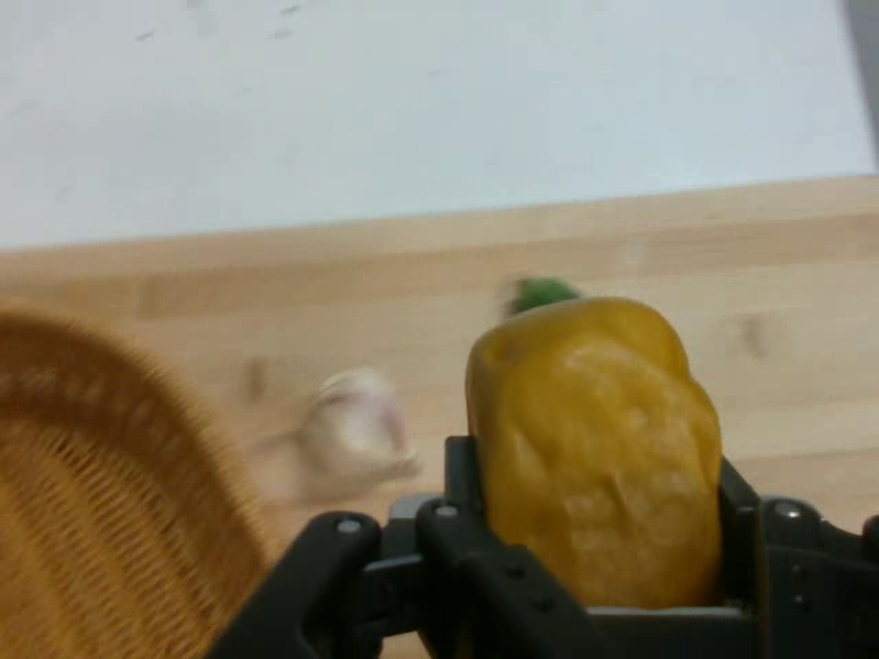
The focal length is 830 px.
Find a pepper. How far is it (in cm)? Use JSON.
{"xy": [596, 452], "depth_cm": 14.2}
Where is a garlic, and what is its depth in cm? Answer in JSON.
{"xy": [350, 426], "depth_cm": 38.4}
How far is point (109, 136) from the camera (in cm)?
43.8
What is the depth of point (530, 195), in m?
0.433
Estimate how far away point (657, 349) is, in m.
0.159
